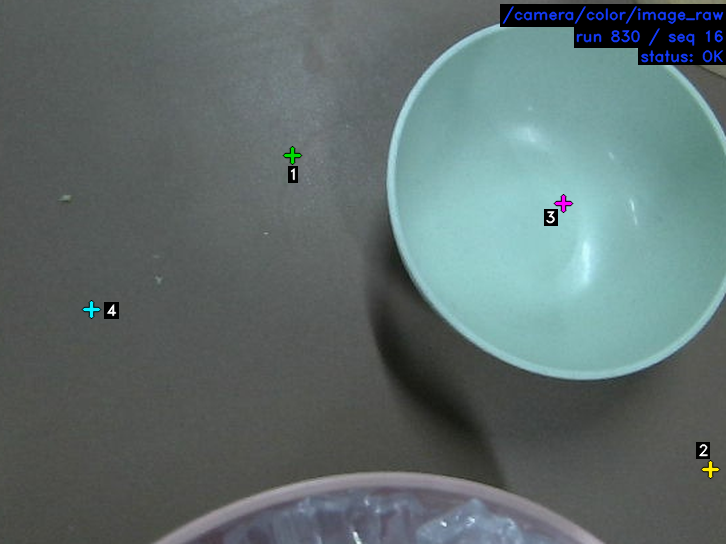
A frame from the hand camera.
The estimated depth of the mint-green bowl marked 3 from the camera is 27.4cm.
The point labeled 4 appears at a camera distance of 25.0cm.
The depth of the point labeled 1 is 27.0cm.
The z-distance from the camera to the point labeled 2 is 26.5cm.
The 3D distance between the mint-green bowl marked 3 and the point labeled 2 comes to 13.3cm.
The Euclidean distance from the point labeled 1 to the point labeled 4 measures 10.3cm.
